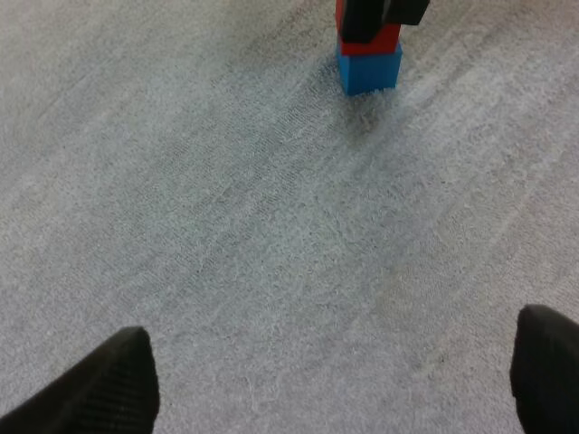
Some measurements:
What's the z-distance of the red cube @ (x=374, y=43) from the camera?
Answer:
Approximately 374 mm
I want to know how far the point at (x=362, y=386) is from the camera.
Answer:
Approximately 321 mm
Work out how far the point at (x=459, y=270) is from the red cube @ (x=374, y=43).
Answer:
Approximately 162 mm
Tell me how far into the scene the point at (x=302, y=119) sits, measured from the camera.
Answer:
Approximately 415 mm
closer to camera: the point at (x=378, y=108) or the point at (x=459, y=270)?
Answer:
The point at (x=459, y=270)
